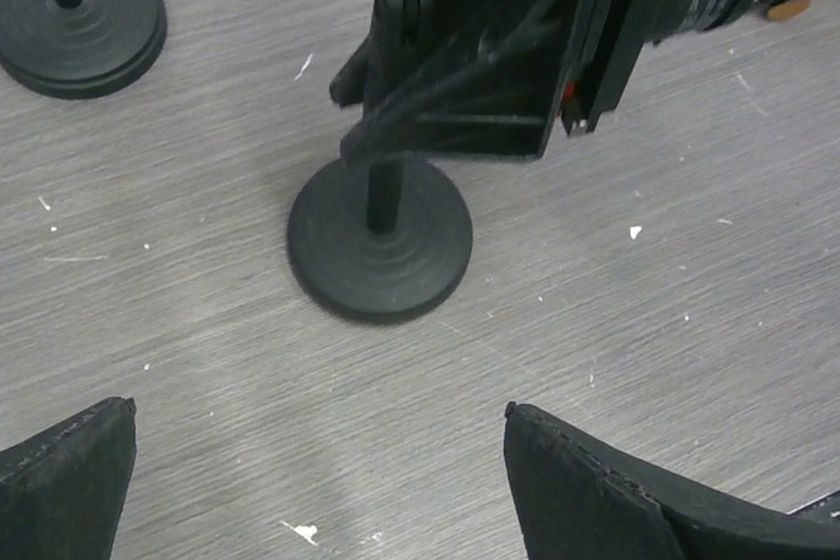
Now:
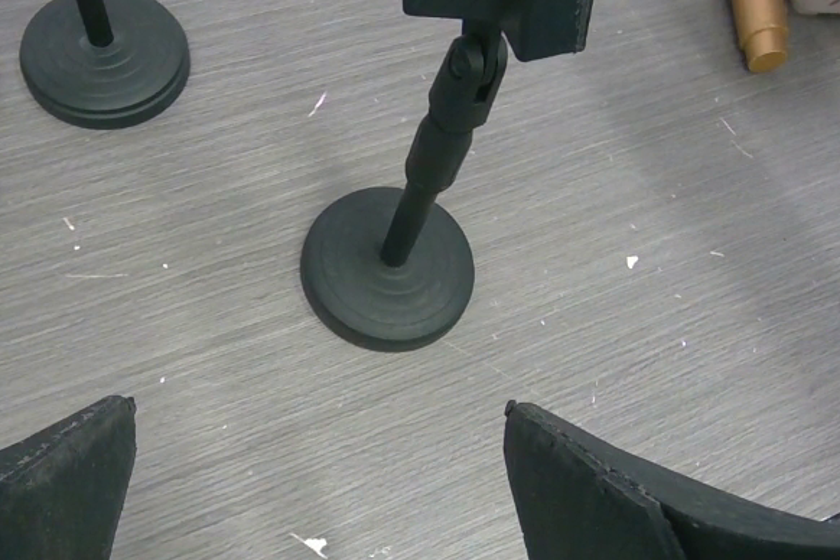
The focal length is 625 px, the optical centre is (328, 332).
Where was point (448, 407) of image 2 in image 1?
[441, 389]
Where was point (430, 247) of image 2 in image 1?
[423, 222]
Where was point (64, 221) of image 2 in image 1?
[39, 201]
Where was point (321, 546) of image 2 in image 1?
[311, 533]
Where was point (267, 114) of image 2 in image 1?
[250, 79]
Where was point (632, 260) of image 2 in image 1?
[636, 230]
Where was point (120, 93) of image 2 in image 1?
[92, 60]
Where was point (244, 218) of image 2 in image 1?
[228, 193]
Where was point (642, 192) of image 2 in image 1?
[648, 156]
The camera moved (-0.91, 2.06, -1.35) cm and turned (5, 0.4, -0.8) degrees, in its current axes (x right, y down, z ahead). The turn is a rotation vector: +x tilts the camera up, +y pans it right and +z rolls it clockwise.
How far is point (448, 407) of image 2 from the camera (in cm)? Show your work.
Same point in image 1: (441, 389)
Lens distortion: small
Without the rotation = (441, 389) rotated by (-5, -0.4, 0.8) degrees = (437, 446)
Parallax in y = 446 - 407 = 39 px
Pixels from centre = 446 - 332 = 114 px
Depth = (focal length · move down - pixels from centre · move ahead) / parallax = (625 · 2.06 - 114 · (-1.35)) / 39 = (1287.5 - (-153.9)) / 39 = 1441.4 / 39 = 37.0 cm
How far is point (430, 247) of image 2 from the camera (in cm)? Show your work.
Same point in image 1: (423, 222)
Lens distortion: small
Without the rotation = (423, 222) rotated by (-5, -0.4, 0.8) degrees = (419, 279)
Parallax in y = 279 - 247 = 32 px
Pixels from centre = 279 - 332 = -53 px
Depth = (focal length · move down - pixels from centre · move ahead) / parallax = (625 · 2.06 - (-53) · (-1.35)) / 32 = (1287.5 - 71.55) / 32 = 1215.95 / 32 = 38.0 cm
